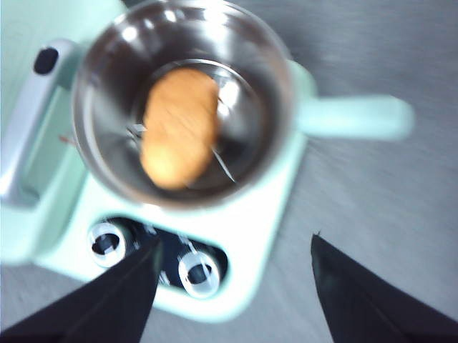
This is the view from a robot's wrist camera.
**Question:** How far off are the gripper fingertips from the steel pot @ column 100, row 92? Tell me briefly.
**Answer:** approx 16.0 cm

